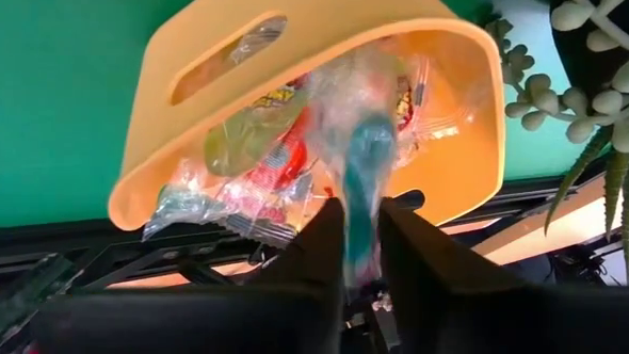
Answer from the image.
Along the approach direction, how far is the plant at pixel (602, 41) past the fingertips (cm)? approximately 1.3 cm
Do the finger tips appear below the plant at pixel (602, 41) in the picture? yes
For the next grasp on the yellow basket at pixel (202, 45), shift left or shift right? left
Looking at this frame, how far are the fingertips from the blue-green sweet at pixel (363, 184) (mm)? approximately 16 mm
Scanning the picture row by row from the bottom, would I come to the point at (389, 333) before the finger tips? yes
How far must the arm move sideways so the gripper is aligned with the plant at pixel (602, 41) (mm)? right 72 mm
